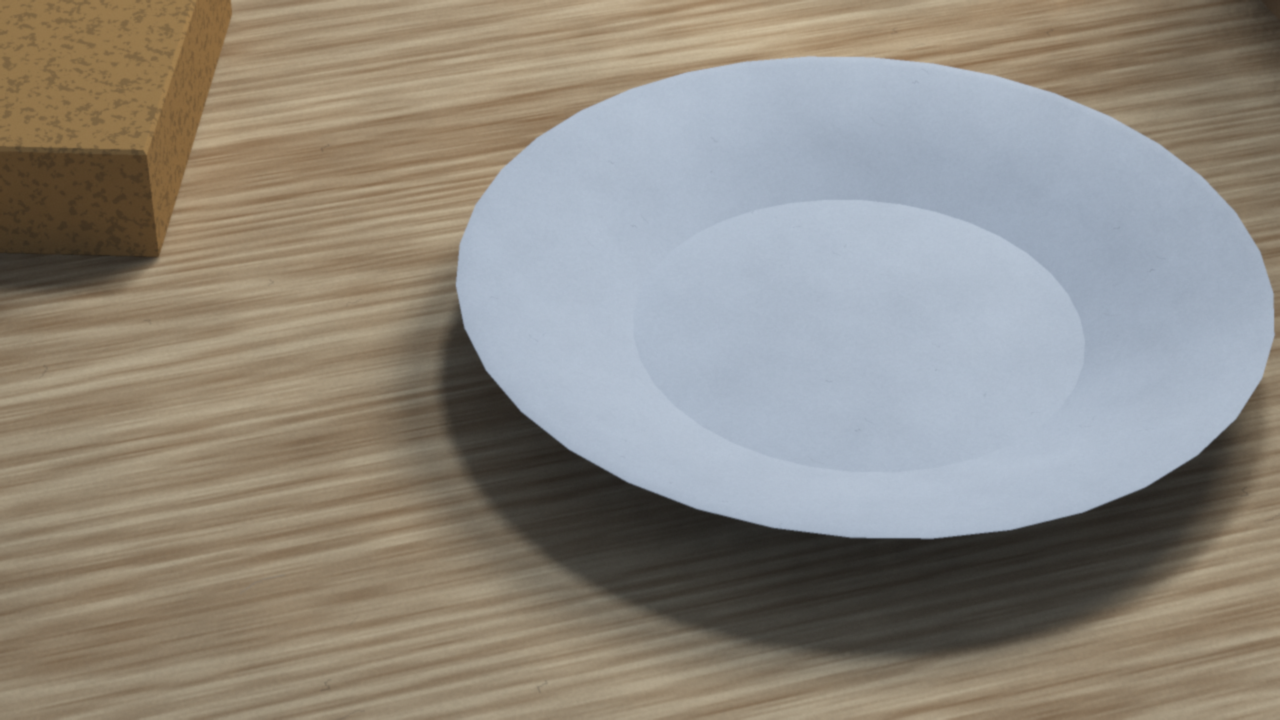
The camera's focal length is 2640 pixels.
Question: I'm trying to figure out how much farther back the spot at (849,259) is than the spot at (677,680). Any idea, in millimetres? A rough figure will do.
Answer: 97 millimeters.

Question: Please report how much more distance separates the camera from the plate @ (865,297) than from the spot at (204,677). I need it in millimetres. A rough figure will do.
Answer: 87 millimeters.

Question: How far is the plate @ (865,297) away from the spot at (204,677), in millimetres? A rough figure will do.
Answer: 169 millimeters.

